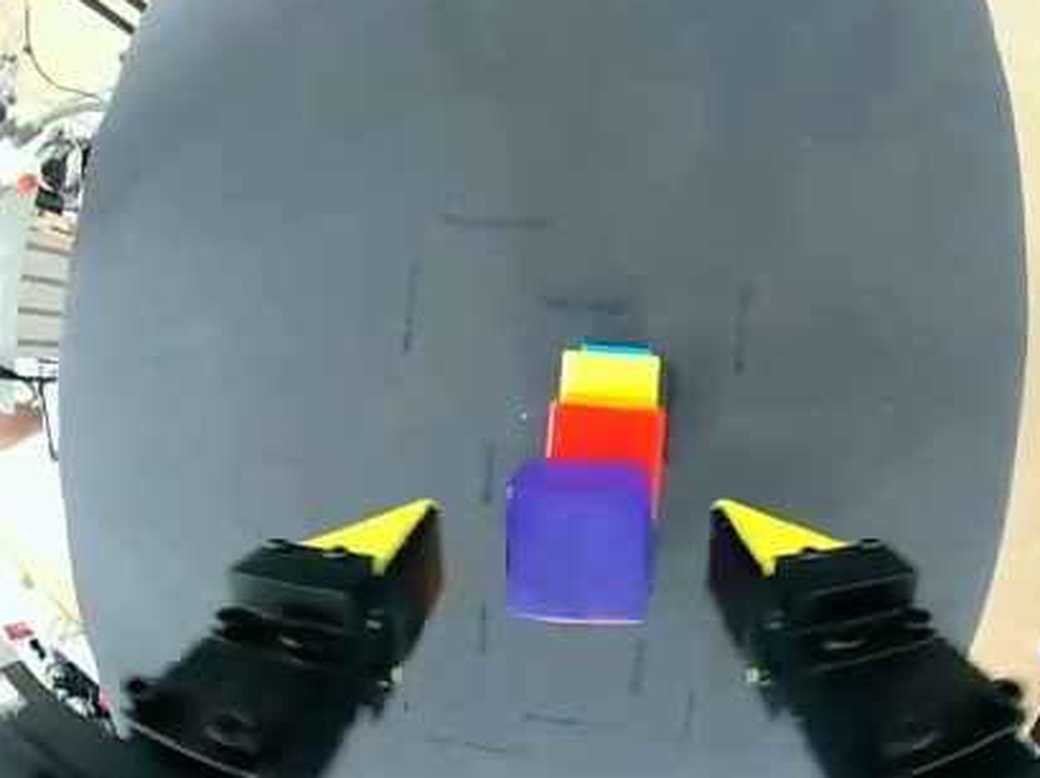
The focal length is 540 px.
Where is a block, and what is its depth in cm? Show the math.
Location: (619, 380)
Endpoints: (564, 375), (660, 382)
Size in the image = sqrt((660 - 564)^2 + (382 - 375)^2) = 96 px
True size ≈ 3.0 cm
Depth = focal length * true size / size in the image = 540 * 3.0 / 96 = 16.9 cm
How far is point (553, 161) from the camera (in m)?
0.26
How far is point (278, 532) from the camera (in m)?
0.25
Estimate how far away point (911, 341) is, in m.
0.25
